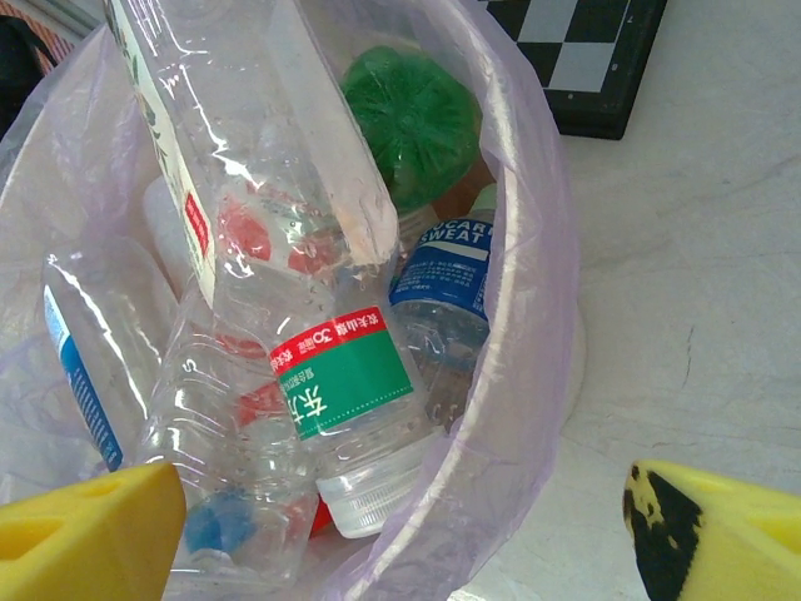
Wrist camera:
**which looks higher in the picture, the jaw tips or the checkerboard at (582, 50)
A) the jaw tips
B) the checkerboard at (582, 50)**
B

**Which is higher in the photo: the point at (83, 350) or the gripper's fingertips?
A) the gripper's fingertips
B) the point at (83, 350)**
B

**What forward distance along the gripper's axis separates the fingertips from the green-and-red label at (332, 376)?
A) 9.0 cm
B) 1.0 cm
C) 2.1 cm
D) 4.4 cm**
D

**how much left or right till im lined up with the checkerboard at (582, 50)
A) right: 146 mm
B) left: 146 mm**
A

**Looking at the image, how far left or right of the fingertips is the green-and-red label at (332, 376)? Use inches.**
left: 0.7 in

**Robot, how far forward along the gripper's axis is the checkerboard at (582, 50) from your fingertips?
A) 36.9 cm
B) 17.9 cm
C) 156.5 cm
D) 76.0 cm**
A

